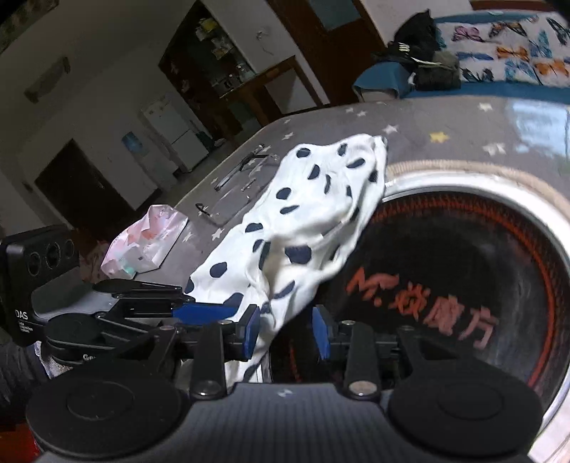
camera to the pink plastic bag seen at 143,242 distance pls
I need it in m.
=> I'd say 0.391m.
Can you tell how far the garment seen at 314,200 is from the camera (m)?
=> About 0.257m.
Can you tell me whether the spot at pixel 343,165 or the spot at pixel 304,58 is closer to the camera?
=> Going with the spot at pixel 343,165.
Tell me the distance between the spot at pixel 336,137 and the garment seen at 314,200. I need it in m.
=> About 0.200m, straight-line.
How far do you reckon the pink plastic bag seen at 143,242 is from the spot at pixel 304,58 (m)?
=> I get 2.681m.
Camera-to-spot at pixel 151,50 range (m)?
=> 3.610m from the camera.
